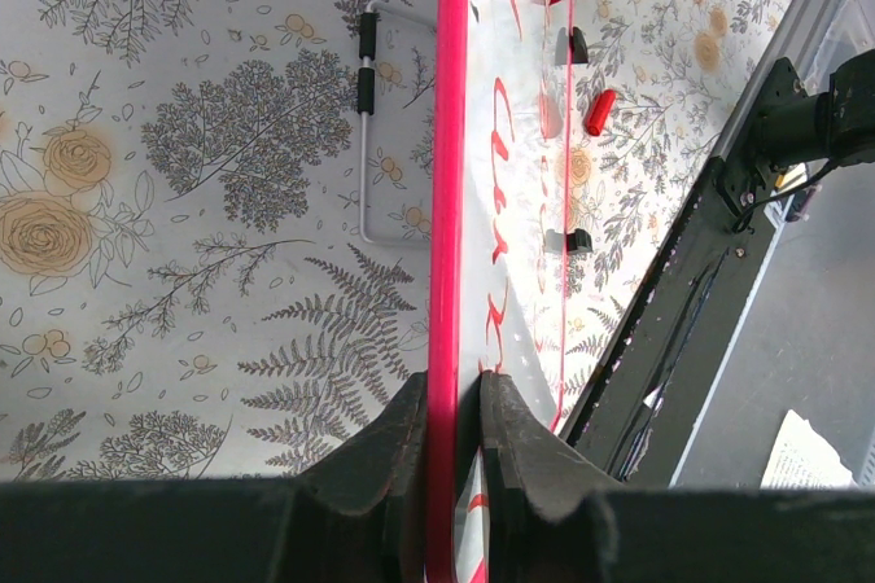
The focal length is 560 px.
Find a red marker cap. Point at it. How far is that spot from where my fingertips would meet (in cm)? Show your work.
Where the fingertips would meet: pixel (462, 387), depth: about 14.9 cm
Red marker cap: pixel (603, 104), depth: about 45.1 cm
Ahead = object depth - fingertip depth = 45.1 - 14.9 = 30.2 cm
Right of the fingertips: about 11.0 cm
Down from the fingertips: about -19.1 cm
Distance = sqrt(ahead^2 + right^2 + down^2) = sqrt(30.2^2 + 11.0^2 + (-19.1)^2) = 37.4 cm
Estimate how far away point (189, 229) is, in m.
0.294
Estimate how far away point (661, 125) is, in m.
0.506
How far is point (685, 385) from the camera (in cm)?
51.7
